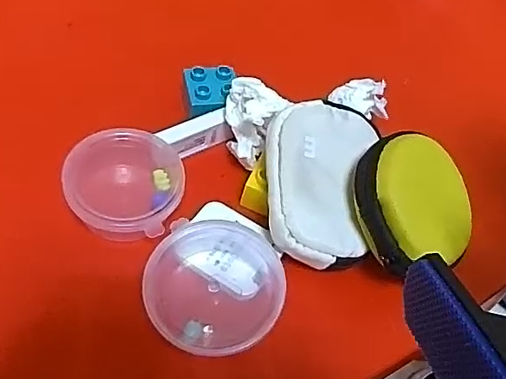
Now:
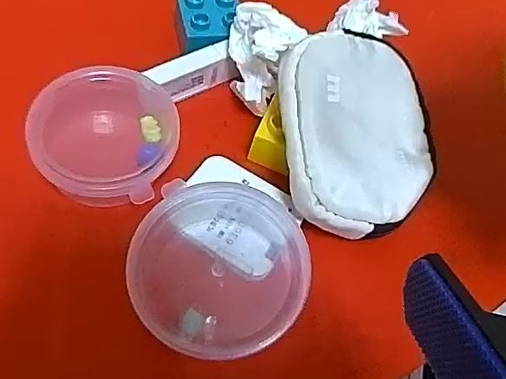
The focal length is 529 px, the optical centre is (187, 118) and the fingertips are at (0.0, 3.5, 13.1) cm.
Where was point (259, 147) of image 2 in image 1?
[248, 194]
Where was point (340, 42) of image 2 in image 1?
[319, 110]
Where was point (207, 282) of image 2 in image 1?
[205, 300]
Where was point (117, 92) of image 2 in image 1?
[134, 149]
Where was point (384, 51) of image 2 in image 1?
[355, 119]
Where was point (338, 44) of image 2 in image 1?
[317, 112]
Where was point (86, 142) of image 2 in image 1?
[110, 189]
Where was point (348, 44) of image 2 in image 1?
[326, 112]
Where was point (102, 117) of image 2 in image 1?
[123, 170]
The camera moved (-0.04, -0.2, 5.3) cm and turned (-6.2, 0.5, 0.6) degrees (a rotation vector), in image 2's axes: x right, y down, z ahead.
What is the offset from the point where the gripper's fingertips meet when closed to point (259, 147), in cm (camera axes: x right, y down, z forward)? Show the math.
Same point in image 1: (248, 194)
Lens distortion: too large to triangulate
Depth by eye ≈ 21.9 cm
Right of the camera = (x - centre x) * depth / focal length = (259 - 187) * 21.9 / 529 = 3.0 cm
Down from the camera = (y - centre y) * depth / focal length = (147 - 118) * 21.9 / 529 = 1.2 cm
Offset = (right, down, depth) - fingertips = (3.0, 1.2, 21.9) - (0.0, 3.5, 13.1) = (3.0, -2.3, 8.8) cm
Between the fingers? no
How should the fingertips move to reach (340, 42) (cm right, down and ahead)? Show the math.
Same point in image 1: (319, 110)
Lens distortion: too large to triangulate
Depth by eye ≈ 21.1 cm
Right of the camera ≈ 6.3 cm
Down from the camera ≈ -3.1 cm
Offset = (right, down, depth) - fingertips = (6.3, -3.1, 21.1) - (0.0, 3.5, 13.1) = (6.3, -6.6, 8.0) cm
Between the fingers? no
